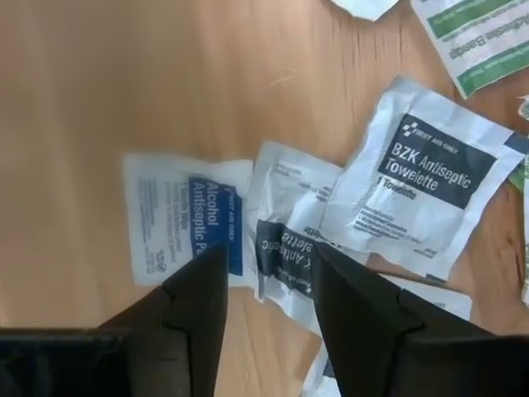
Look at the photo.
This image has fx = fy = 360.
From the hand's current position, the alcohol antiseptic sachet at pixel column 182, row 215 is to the left.
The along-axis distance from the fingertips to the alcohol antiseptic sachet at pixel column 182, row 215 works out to nineteen millimetres.
